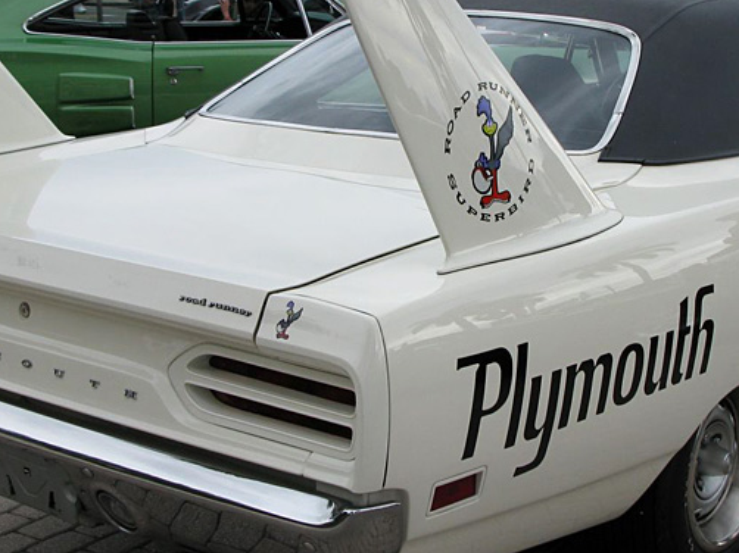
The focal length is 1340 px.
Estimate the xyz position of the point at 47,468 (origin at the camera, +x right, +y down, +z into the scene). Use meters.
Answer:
(-0.64, 0.38, 2.74)

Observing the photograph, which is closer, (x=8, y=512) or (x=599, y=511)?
(x=599, y=511)

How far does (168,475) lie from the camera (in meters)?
2.53

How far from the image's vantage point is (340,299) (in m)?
2.35

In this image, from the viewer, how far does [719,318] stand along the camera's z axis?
9.56 feet

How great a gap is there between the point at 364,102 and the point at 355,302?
144 cm

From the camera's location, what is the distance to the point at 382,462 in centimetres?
231

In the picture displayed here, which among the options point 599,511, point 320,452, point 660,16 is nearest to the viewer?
point 320,452

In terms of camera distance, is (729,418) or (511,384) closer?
(511,384)

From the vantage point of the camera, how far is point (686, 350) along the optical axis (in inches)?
112

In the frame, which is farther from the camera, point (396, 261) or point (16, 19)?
point (16, 19)

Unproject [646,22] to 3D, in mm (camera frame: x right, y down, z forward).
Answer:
(743, -680, 3528)

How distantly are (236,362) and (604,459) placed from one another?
30.7 inches

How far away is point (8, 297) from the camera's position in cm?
282

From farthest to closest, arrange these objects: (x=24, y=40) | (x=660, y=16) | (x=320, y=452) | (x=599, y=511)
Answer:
(x=24, y=40)
(x=660, y=16)
(x=599, y=511)
(x=320, y=452)

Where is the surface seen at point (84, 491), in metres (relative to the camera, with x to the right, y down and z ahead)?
(-0.56, 0.42, 2.69)

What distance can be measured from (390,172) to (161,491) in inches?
43.4

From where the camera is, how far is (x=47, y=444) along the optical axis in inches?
105

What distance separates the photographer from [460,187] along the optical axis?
2.52m

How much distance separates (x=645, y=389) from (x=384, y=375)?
722mm

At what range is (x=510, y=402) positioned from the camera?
249cm

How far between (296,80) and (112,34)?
336cm

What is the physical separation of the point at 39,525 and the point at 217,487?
1463 millimetres
